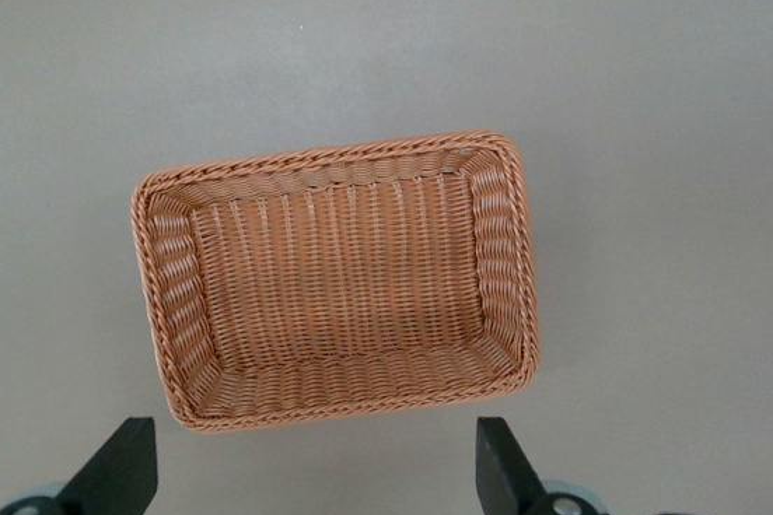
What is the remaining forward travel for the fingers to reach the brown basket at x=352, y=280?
0.372 m.
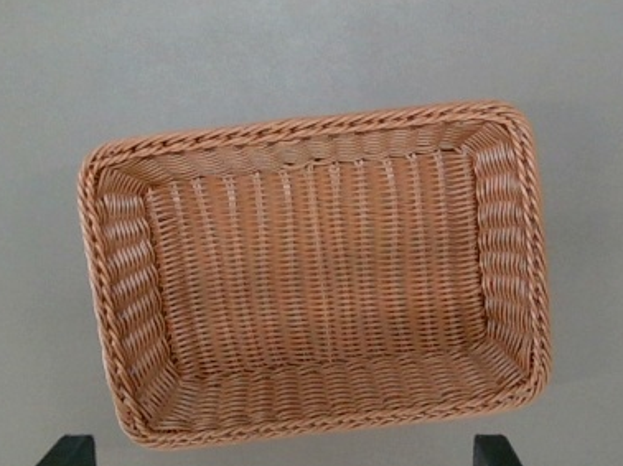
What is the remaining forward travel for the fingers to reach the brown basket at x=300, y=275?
0.375 m.
